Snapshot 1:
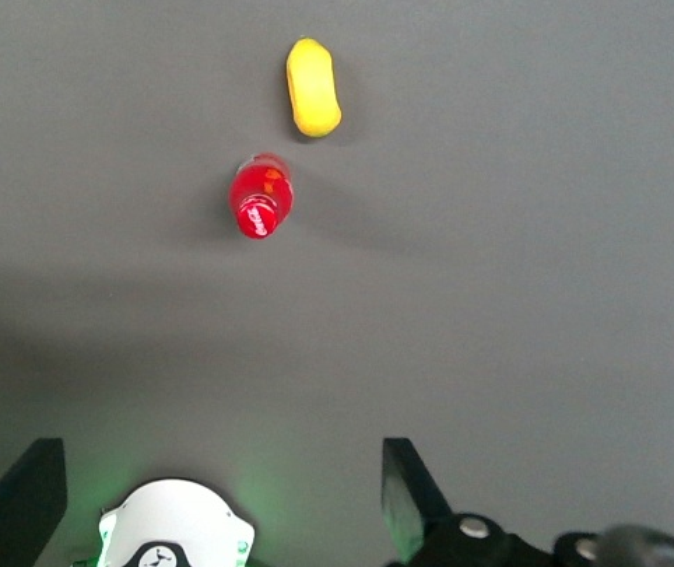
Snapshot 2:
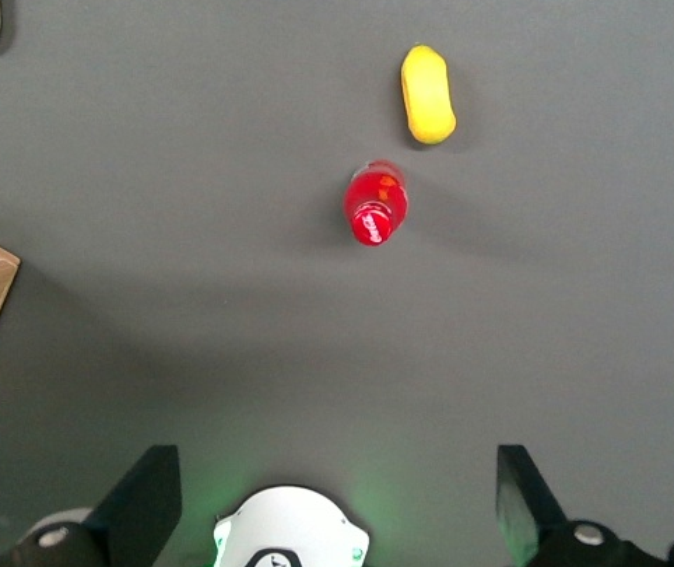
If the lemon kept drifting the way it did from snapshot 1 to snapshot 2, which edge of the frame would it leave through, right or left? right
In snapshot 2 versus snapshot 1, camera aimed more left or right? left
